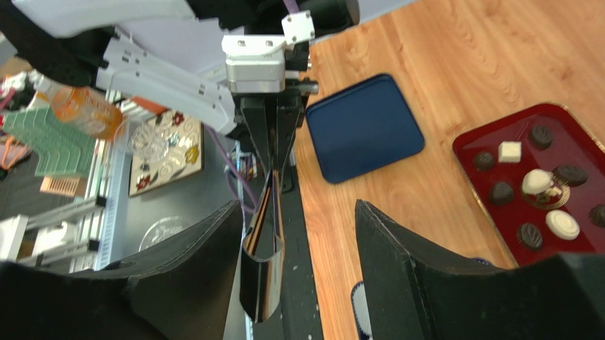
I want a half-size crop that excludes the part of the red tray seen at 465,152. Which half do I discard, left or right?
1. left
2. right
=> 2.
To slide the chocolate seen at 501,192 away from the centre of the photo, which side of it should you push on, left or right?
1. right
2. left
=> 2.
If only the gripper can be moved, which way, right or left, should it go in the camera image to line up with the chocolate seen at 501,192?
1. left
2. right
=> 2.
